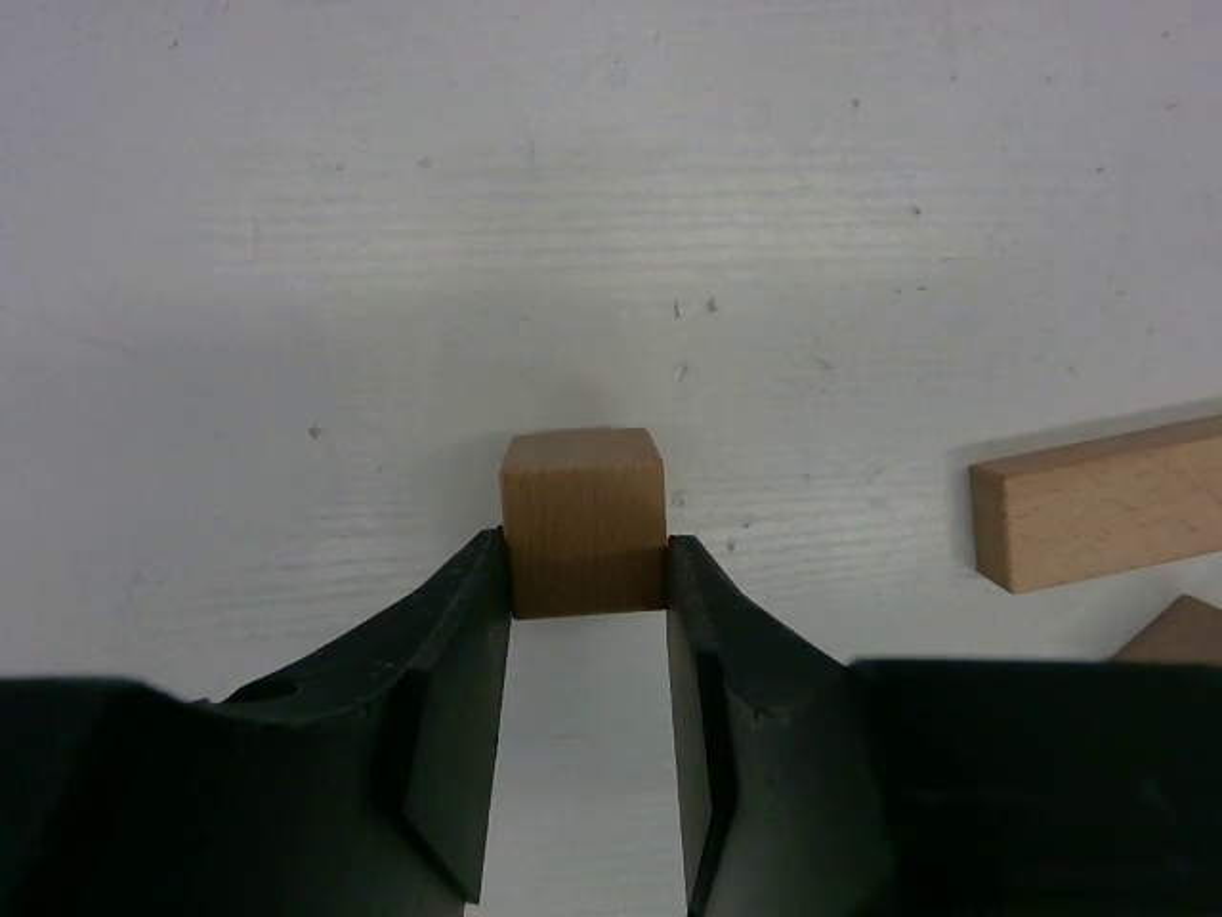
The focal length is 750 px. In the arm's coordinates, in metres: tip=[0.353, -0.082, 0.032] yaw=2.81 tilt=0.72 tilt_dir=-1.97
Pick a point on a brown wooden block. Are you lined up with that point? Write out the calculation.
Brown wooden block: pixel (583, 491)
Going straight down, the gripper lands at: (582, 587)
Error right in the image ≈ 0.000 m
Error up in the image ≈ 0.020 m
Image right, in the arm's axes = (cos(yaw), sin(yaw)) = (cos(2.81), sin(2.81)) = (-0.946, 0.326)
Image up, in the arm's axes = (-sin(yaw), cos(yaw)) = (-0.326, -0.946)
Move = error right × image right + error up × image up = 0.000 × (-0.946, 0.326) + 0.020 × (-0.326, -0.946) = (-0.007, -0.019) m
New position = tip + move = (0.353, -0.082) + (-0.007, -0.019) = (0.346, -0.101) m
Length of the move = √((-0.007)² + (-0.019)²) = 0.02025 m
Lined up (within 0.02 m)? 0.02025 ≥ 0.02, so no
